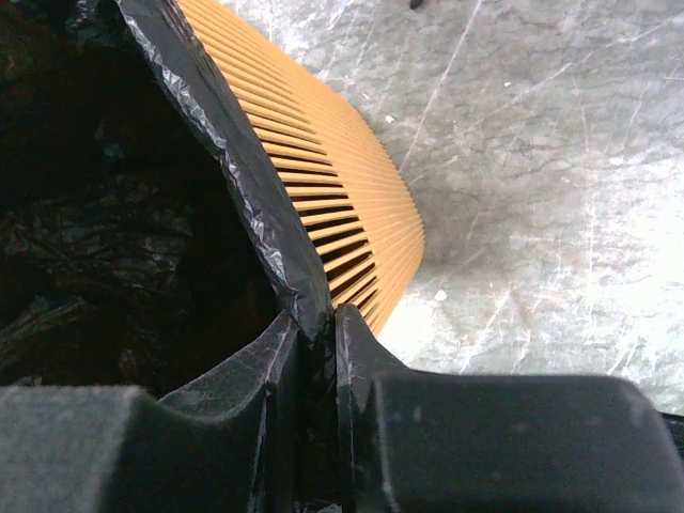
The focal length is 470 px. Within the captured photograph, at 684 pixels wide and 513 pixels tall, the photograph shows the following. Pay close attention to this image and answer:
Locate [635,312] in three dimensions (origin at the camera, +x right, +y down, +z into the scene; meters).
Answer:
(0.229, 0.044, 0.360)

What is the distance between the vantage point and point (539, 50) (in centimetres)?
35.4

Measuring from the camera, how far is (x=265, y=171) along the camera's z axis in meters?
0.12

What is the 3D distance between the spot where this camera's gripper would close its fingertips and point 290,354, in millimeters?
47

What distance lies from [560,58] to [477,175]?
0.11 meters

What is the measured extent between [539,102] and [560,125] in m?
0.03

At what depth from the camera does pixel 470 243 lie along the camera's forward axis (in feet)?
1.29

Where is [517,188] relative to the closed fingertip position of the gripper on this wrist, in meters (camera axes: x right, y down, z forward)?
(0.149, -0.073, 0.226)

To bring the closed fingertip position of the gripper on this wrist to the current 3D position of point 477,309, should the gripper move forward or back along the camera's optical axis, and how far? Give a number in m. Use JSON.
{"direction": "forward", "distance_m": 0.251}

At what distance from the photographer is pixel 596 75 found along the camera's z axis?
34.4 cm

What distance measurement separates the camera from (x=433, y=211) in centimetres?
40.0

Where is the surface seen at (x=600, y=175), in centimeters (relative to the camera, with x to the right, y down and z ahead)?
(19.8, -6.2, 35.4)

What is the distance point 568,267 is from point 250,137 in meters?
0.33

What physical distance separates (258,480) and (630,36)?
39.6 cm

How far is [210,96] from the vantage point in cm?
11.6

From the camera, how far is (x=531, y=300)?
38.4 centimetres

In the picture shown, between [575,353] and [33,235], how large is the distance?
395 mm

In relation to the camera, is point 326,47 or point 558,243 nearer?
point 558,243

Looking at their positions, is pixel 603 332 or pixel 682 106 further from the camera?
pixel 603 332

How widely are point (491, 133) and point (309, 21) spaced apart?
0.620 feet

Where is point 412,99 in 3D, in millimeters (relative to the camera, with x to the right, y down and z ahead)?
(59, -133, 392)

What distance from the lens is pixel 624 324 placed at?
36.4cm

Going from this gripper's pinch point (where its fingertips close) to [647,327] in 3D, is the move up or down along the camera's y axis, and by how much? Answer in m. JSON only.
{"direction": "down", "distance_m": 0.037}

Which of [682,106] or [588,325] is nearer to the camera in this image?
[682,106]

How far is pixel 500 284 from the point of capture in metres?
0.39
